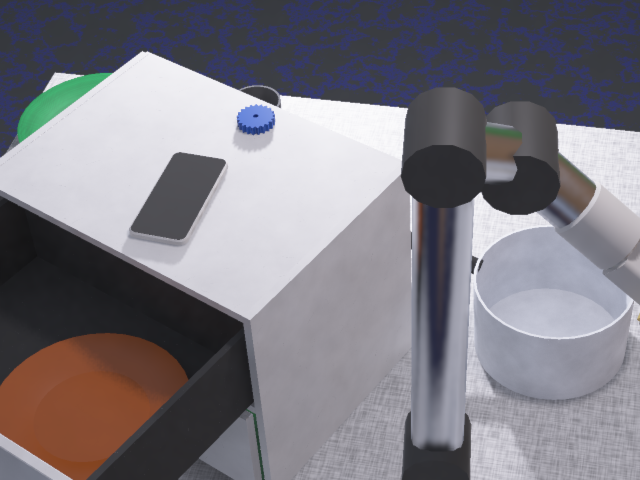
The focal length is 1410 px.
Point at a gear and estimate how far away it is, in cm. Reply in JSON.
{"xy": [256, 119], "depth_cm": 169.0}
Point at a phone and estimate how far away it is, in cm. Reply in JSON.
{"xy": [179, 198], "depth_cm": 159.9}
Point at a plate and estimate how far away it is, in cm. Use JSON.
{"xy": [86, 398], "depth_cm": 158.8}
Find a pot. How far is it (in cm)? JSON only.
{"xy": [547, 305], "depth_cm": 187.6}
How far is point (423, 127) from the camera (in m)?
1.183
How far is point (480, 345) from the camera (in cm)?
179.1
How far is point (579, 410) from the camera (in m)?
1.749
